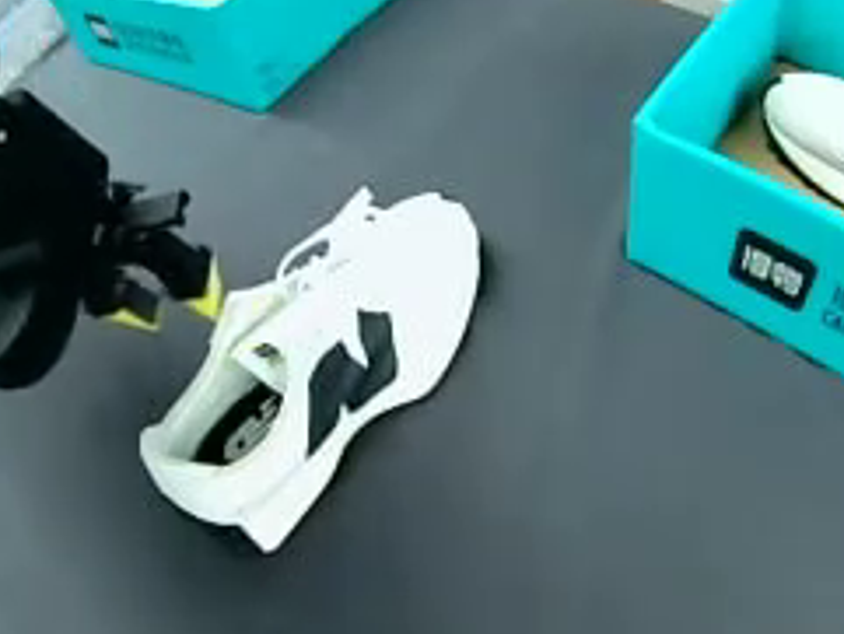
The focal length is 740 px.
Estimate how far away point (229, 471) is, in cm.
42.6
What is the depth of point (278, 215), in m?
0.609
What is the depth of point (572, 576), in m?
0.452
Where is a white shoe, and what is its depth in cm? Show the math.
Position in the image: (355, 331)
Edge pixels: (250, 289), (377, 415)
Apparent size = √((377 - 250)² + (415 - 289)²) = 179 px
True size ≈ 12.0 cm
Depth = focal length · true size / apparent size = 740 · 12.0 / 179 = 49.6 cm
